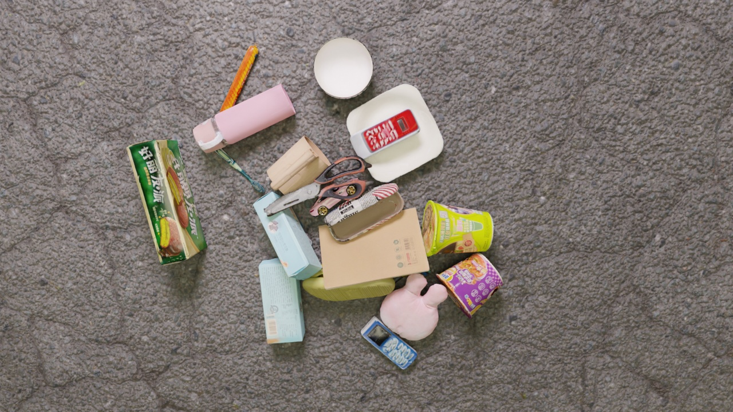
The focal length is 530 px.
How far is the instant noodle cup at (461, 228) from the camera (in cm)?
104.7
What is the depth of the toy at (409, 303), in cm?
107.7
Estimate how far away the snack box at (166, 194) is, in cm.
104.8
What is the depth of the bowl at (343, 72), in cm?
103.0
